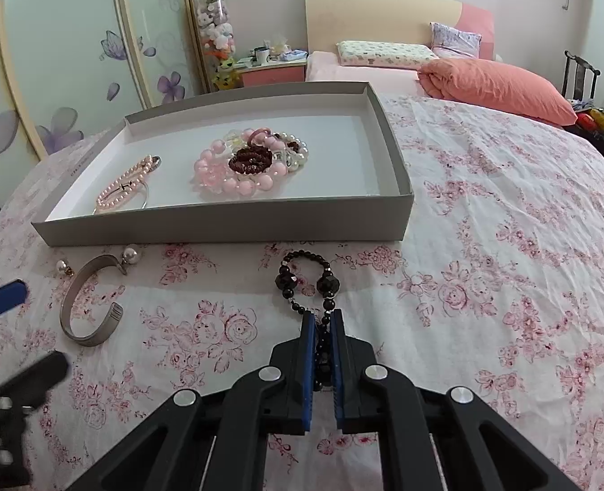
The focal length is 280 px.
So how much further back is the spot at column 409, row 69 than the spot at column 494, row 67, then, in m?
0.60
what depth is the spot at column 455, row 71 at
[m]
0.81
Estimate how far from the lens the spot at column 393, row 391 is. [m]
0.07
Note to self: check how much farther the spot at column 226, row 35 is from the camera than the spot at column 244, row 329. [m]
1.41
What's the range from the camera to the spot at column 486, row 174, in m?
0.20
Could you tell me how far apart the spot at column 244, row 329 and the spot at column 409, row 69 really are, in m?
1.85
